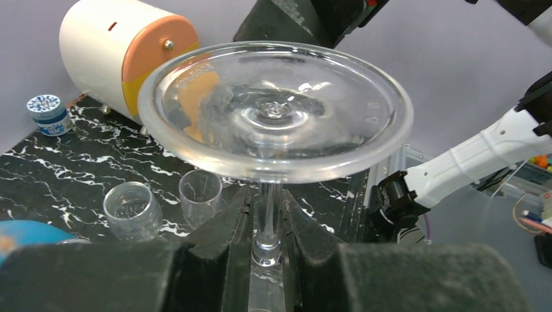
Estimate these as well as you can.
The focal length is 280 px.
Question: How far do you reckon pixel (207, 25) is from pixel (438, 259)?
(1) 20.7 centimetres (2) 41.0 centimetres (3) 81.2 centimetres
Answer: (3)

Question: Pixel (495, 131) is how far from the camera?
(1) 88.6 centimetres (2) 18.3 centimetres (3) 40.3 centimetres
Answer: (3)

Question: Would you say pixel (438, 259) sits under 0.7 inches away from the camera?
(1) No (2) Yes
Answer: (1)

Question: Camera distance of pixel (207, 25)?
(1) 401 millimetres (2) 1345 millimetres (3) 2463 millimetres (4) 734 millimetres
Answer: (4)

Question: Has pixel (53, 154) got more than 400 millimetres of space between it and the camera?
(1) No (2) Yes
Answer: (2)

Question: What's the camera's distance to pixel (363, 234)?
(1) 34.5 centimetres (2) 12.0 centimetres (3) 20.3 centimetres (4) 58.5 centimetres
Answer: (4)

